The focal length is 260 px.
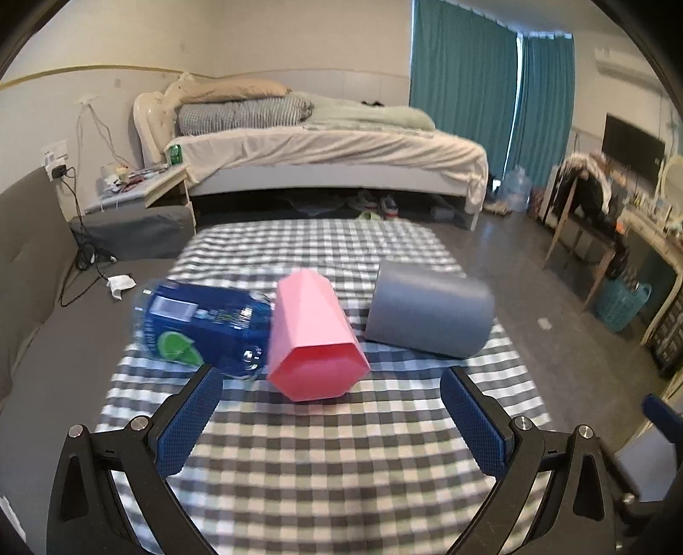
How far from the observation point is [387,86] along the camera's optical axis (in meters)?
2.304

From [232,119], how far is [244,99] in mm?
175

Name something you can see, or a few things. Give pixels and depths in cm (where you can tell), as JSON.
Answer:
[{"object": "nightstand", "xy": [140, 188], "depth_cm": 81.5}, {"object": "checkered table", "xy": [324, 461], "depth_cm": 14.3}, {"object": "grey cup", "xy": [427, 310], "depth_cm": 18.9}, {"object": "pink faceted cup", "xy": [313, 337], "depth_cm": 15.9}, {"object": "bed", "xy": [324, 149], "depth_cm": 131.3}, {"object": "blue-labelled water bottle", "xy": [200, 324]}]

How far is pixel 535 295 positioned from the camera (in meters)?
1.154

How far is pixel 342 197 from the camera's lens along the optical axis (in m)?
1.806

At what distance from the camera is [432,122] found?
178.9 cm

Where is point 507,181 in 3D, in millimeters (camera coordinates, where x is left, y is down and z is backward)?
(-1765, -1038, -2261)

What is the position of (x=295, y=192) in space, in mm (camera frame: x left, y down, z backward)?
(319, -599, -1773)

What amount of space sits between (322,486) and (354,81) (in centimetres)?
308.9

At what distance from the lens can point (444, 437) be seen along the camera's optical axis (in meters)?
0.157

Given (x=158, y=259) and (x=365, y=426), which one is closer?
(x=365, y=426)

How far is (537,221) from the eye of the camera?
83.99 inches

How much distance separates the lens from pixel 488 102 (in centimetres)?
239.1

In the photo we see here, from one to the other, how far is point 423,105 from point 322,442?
10.691ft

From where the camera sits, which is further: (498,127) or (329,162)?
(498,127)

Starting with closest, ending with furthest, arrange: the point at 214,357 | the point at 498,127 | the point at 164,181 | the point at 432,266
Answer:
1. the point at 214,357
2. the point at 432,266
3. the point at 164,181
4. the point at 498,127

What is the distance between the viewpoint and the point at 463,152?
134.9 cm

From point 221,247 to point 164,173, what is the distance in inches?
39.97
